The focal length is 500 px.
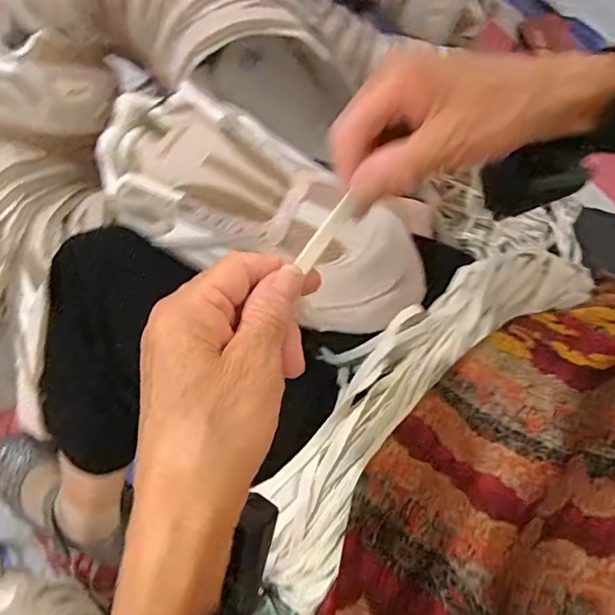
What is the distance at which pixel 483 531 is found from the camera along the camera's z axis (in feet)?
0.96

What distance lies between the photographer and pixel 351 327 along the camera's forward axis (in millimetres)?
394

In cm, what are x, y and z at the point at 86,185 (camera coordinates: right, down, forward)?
(-22.2, -12.3, 48.5)

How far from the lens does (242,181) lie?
14.11 inches

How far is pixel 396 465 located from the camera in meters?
0.32

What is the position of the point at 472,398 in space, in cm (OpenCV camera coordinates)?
(10.4, 5.7, 33.3)

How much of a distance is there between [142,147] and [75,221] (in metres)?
0.15

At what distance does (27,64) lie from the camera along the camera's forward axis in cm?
41.8

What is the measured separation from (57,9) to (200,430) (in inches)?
16.65

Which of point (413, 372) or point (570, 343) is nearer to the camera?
point (570, 343)

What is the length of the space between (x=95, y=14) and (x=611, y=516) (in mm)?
504

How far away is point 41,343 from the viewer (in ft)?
1.46

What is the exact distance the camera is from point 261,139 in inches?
14.73

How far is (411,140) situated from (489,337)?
175 mm

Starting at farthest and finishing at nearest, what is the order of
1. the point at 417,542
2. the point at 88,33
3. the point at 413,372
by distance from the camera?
1. the point at 88,33
2. the point at 413,372
3. the point at 417,542

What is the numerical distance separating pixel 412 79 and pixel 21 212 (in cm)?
39.9

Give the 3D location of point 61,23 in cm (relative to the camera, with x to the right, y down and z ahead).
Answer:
(-21.6, -24.9, 41.7)

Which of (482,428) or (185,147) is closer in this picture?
(482,428)

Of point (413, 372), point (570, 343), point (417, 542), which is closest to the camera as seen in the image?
point (417, 542)

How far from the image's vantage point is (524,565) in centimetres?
23.3

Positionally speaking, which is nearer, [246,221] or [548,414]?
[548,414]

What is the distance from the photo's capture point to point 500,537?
284 mm
